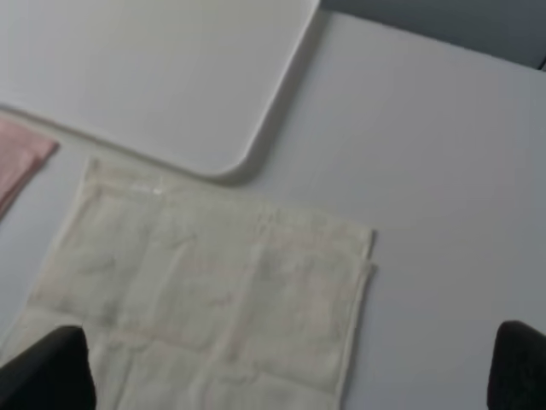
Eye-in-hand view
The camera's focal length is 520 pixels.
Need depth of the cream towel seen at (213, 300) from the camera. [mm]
About 410 millimeters
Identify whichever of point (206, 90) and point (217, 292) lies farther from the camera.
Point (206, 90)
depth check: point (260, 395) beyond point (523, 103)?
No
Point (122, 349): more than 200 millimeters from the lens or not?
Yes
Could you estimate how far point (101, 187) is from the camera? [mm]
About 441 millimeters
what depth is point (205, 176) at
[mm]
About 450 millimeters
